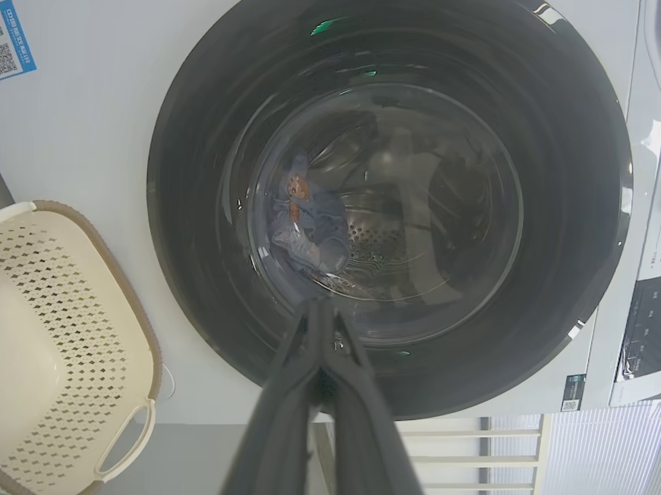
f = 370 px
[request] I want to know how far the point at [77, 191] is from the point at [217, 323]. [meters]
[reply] The point at [77, 191] and the point at [217, 323] are 0.230 m apart.
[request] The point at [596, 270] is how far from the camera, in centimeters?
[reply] The point at [596, 270] lies at roughly 35.8 cm from the camera.
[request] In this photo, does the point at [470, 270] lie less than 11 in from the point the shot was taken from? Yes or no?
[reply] No
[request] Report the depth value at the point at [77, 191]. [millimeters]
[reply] In camera coordinates, the point at [77, 191] has a depth of 440 mm.
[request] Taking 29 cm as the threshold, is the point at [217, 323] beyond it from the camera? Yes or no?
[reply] Yes
